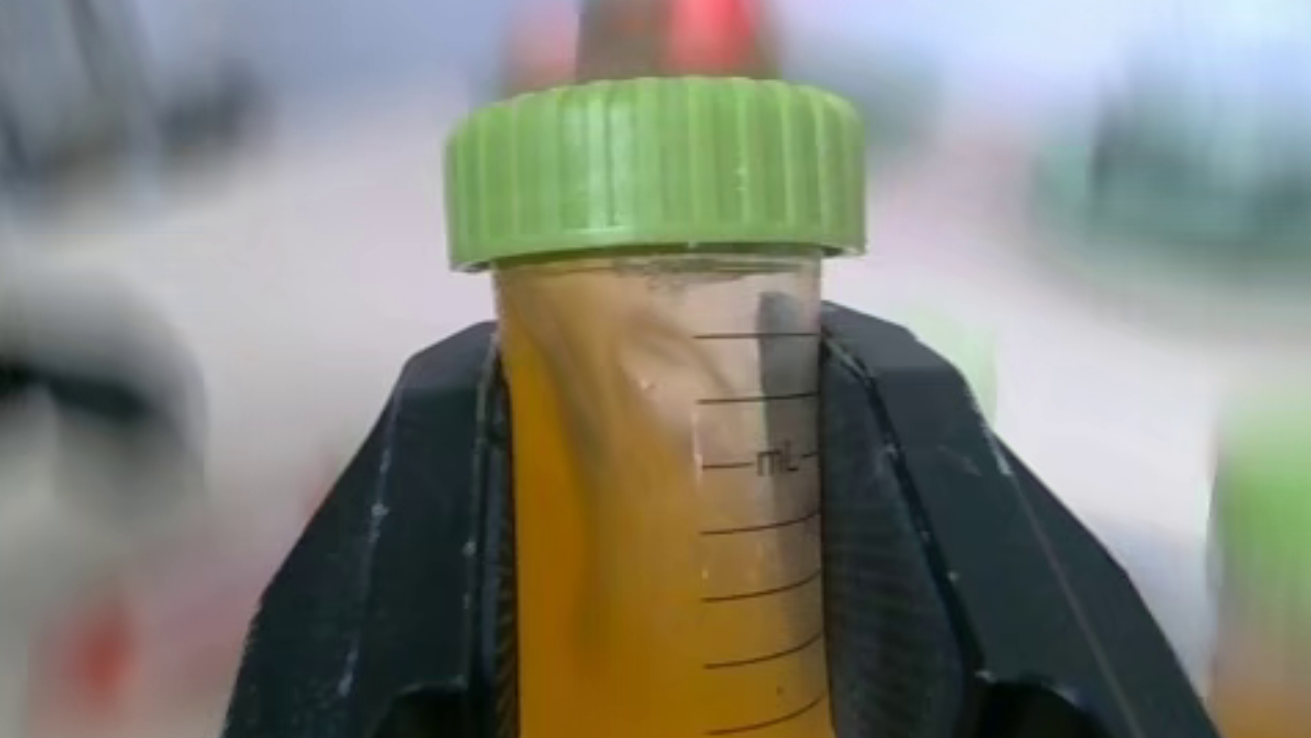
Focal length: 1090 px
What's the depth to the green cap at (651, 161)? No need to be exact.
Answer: Looks like 8cm.
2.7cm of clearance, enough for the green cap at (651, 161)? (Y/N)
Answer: Y
